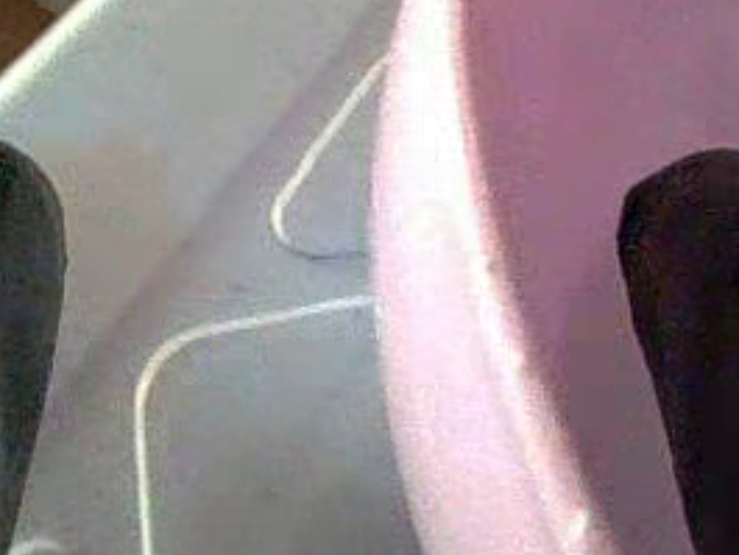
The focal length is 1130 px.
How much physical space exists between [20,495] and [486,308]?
0.051m

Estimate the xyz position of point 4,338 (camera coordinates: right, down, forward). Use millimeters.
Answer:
(-28, 5, 86)

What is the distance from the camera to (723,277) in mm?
86

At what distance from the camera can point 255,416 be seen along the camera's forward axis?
11.1 cm

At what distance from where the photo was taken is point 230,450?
11.0 cm

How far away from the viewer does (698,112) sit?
0.468 ft

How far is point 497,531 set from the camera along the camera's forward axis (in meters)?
0.069

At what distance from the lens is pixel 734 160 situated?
0.097 meters

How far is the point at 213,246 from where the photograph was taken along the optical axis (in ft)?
0.375

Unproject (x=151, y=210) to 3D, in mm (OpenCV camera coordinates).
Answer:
(-22, -7, 113)

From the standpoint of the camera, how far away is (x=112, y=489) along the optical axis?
0.104m

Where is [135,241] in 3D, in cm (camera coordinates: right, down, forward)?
(-2.3, -0.4, 11.1)

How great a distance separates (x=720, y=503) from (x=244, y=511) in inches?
1.70

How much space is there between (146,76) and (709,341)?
0.209 ft

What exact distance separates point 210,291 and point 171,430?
0.014m

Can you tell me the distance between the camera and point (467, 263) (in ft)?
0.217
